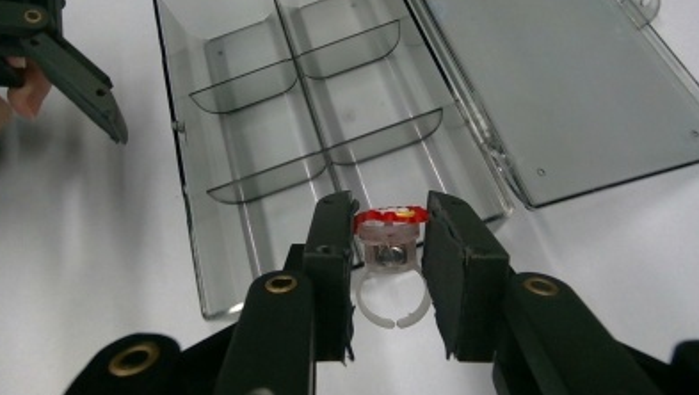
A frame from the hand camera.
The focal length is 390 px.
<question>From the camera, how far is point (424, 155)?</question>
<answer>8.1 inches</answer>
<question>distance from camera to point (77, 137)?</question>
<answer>9.6 inches</answer>
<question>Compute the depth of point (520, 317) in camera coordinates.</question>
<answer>2.4 inches</answer>
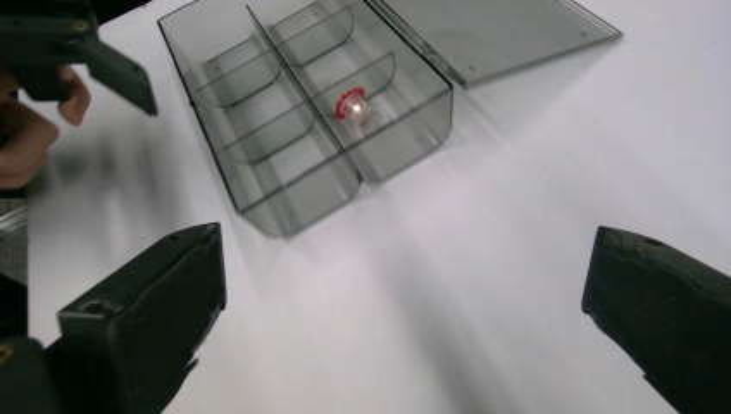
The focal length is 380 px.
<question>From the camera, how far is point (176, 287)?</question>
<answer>2.7 inches</answer>
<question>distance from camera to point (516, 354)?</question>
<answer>6.6 inches</answer>
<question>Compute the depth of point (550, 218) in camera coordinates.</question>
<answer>7.6 inches</answer>
